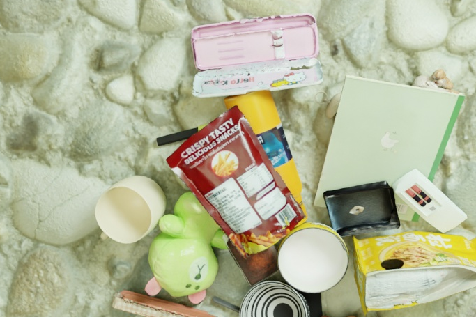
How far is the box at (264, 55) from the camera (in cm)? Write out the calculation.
Edge pixels: (194, 62), (319, 48)
Actual span across the view: about 19.8 cm
Apparent span = sqrt((319 - 194)^2 + (62 - 48)^2) = 126 px
Focal length: about 640 px
Distance from the camera = focal length * actual span / apparent span = 640 * 19.8 / 126 = 100.6 cm
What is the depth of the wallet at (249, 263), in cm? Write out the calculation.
Edge pixels: (228, 250), (277, 250)
Actual span across the view: about 8.1 cm
Apparent span = 277 - 228 = 49 px
Distance from the camera = focal length * actual span / apparent span = 640 * 8.1 / 49 = 105.8 cm
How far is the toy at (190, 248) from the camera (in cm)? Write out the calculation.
Edge pixels: (191, 192), (155, 295)
Actual span across the view: about 18.2 cm
Apparent span = sqrt((191 - 155)^2 + (295 - 192)^2) = 109 px
Distance from the camera = focal length * actual span / apparent span = 640 * 18.2 / 109 = 106.9 cm
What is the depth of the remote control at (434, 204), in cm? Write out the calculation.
Edge pixels: (401, 177), (456, 226)
Actual span across the view: about 12.1 cm
Apparent span = sqrt((456 - 401)^2 + (226 - 177)^2) = 74 px
Distance from the camera = focal length * actual span / apparent span = 640 * 12.1 / 74 = 104.6 cm
